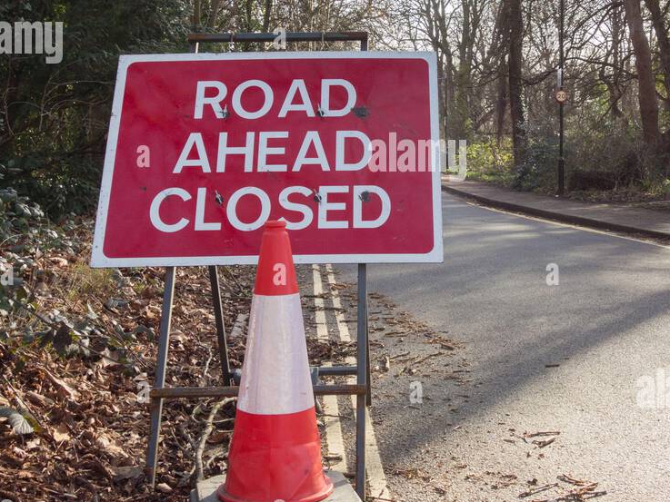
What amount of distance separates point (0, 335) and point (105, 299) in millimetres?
2460

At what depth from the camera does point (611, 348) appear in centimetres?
658

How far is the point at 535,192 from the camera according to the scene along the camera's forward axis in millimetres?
26209

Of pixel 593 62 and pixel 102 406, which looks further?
pixel 593 62

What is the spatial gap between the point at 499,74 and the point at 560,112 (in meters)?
9.96

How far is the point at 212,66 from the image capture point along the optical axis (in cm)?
447

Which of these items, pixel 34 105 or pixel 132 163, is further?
pixel 34 105

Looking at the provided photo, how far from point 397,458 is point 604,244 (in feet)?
31.6

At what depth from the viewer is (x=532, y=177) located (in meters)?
27.7

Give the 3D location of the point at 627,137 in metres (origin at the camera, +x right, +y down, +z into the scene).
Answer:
(8.17, -3.16, 23.17)

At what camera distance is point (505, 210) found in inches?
887

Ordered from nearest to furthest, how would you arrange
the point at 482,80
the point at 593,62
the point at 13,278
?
the point at 13,278, the point at 593,62, the point at 482,80

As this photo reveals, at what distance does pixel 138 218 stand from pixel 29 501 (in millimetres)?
1368

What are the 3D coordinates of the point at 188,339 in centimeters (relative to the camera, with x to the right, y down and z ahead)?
(-111, 68, 677)

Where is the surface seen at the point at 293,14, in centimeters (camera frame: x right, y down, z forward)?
(-139, -790, 2848)

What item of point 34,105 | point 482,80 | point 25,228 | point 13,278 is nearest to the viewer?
point 13,278

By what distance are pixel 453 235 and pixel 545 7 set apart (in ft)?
63.6

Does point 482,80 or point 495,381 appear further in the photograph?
point 482,80

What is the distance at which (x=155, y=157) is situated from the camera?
14.4 feet

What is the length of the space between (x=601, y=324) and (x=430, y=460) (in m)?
3.58

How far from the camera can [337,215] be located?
4254 millimetres

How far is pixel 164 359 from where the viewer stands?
422 cm

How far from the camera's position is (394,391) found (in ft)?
18.7
